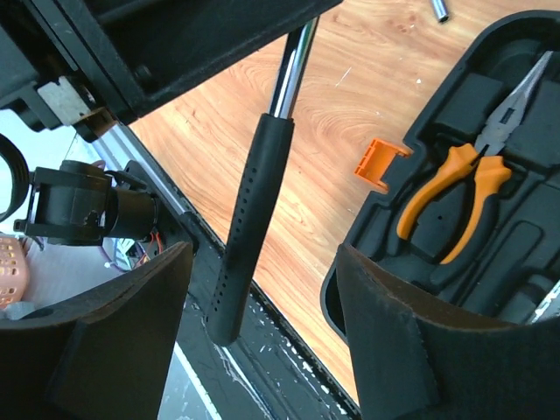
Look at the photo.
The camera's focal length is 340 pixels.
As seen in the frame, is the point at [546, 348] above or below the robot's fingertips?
below
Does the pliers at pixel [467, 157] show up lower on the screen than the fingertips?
no
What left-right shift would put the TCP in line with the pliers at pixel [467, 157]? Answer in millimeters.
133 millimeters to the right
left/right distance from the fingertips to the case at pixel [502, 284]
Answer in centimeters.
15.1 centimeters to the right
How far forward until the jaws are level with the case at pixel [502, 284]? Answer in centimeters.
2.1 centimeters
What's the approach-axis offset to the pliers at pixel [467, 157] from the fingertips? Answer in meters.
0.089 meters
